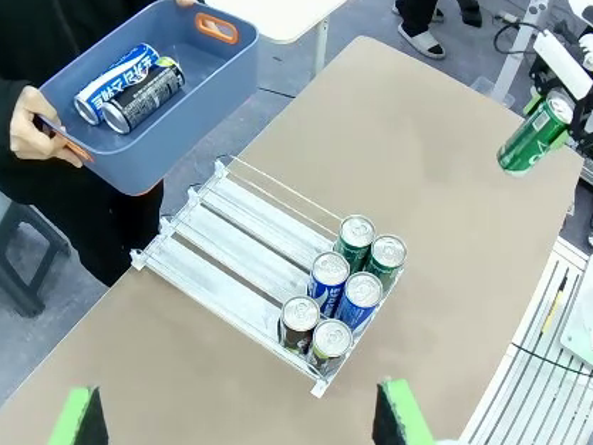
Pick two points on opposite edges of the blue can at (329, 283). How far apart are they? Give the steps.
Real size ≈ 4.6 cm
Endpoints: (310, 277), (343, 288)
Size in the image = sqrt((343 - 310)^2 + (288 - 277)^2) = 35 px
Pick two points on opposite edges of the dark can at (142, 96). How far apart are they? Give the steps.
Real size ≈ 12.9 cm
Endpoints: (108, 124), (178, 68)
Size in the image = sqrt((178 - 108)^2 + (124 - 68)^2) = 90 px
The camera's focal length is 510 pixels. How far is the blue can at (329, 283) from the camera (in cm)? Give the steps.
Depth = focal length * real size / size in the image = 510 * 4.6 / 35 = 67.0 cm
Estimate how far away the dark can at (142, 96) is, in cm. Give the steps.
Depth = focal length * real size / size in the image = 510 * 12.9 / 90 = 73.1 cm
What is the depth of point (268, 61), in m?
2.375
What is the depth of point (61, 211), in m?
1.034
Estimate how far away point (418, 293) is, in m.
0.811
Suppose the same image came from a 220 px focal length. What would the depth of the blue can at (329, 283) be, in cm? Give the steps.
Depth = focal length * real size / size in the image = 220 * 4.6 / 35 = 28.9 cm
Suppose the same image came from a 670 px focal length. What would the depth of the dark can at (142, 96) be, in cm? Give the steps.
Depth = focal length * real size / size in the image = 670 * 12.9 / 90 = 96.0 cm
